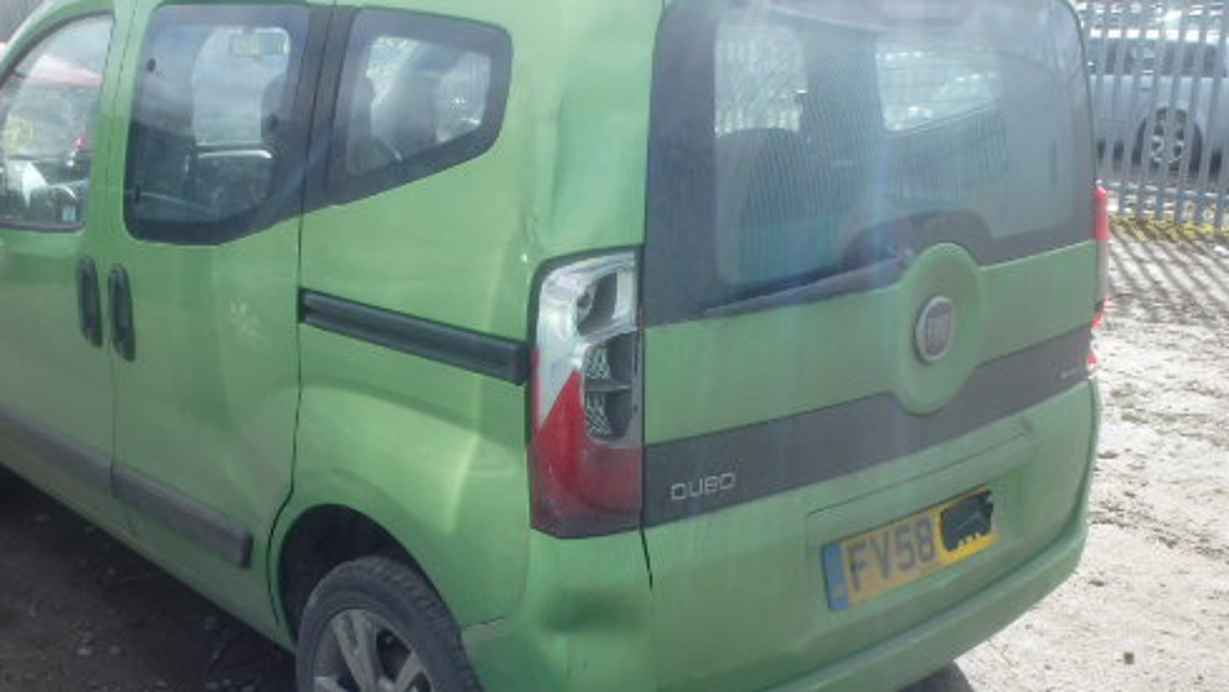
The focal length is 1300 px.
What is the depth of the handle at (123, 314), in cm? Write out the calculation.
Edges: (119, 266), (125, 360)
Actual size ≈ 19.8 cm
Size in the image = sqrt((125 - 119)^2 + (360 - 266)^2) = 94 px
Depth = focal length * actual size / size in the image = 1300 * 19.8 / 94 = 273.8 cm
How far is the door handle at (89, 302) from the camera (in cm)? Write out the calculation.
Edges: (85, 257), (92, 345)
Actual size ≈ 19.4 cm
Size in the image = sqrt((92 - 85)^2 + (345 - 257)^2) = 88 px
Depth = focal length * actual size / size in the image = 1300 * 19.4 / 88 = 286.6 cm
